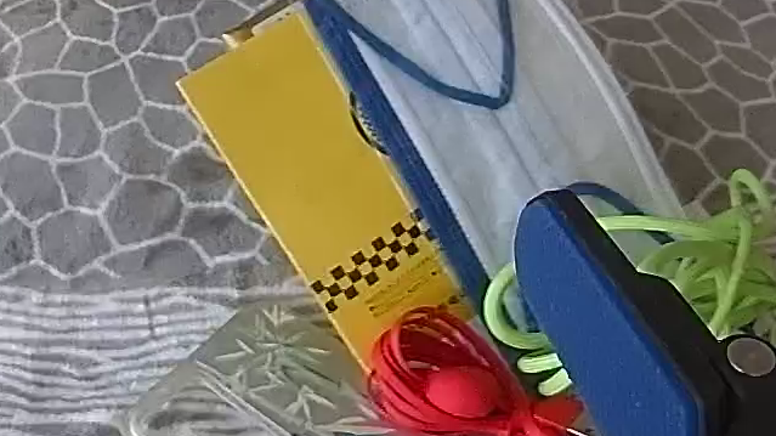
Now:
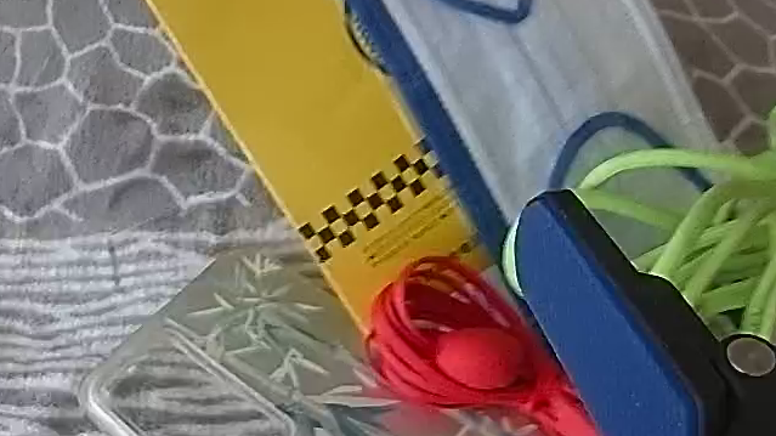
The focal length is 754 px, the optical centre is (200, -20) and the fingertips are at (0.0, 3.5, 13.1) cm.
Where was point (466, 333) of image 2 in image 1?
[453, 371]
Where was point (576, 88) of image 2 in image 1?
[551, 162]
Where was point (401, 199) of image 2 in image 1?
[397, 259]
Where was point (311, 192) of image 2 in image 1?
[320, 253]
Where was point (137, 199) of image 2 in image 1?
[169, 259]
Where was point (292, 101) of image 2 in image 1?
[303, 174]
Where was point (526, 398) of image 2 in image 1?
[504, 426]
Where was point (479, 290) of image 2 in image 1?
[464, 336]
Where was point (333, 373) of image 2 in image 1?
[339, 406]
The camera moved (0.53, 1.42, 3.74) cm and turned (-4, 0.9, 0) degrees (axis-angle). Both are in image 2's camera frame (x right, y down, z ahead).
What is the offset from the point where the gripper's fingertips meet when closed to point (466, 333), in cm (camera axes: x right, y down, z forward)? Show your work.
In image 1: (453, 371)
Lens distortion: too large to triangulate
Depth by eye ≈ 16.9 cm
Right of the camera ≈ 6.8 cm
Down from the camera ≈ 9.1 cm
From the fingertips = (right, down, depth) − fingertips = (6.8, 9.1, 16.9) − (0.0, 3.5, 13.1) = (6.8, 5.6, 3.8) cm
If I closed now, would that point be between the fingertips? no
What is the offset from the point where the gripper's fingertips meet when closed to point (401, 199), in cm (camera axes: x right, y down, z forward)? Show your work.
In image 1: (397, 259)
Lens distortion: too large to triangulate
Depth by eye ≈ 19.7 cm
Right of the camera ≈ 5.5 cm
Down from the camera ≈ 6.1 cm
From the fingertips = (right, down, depth) − fingertips = (5.5, 6.1, 19.7) − (0.0, 3.5, 13.1) = (5.5, 2.6, 6.6) cm
If I closed now, would that point be between the fingertips? no
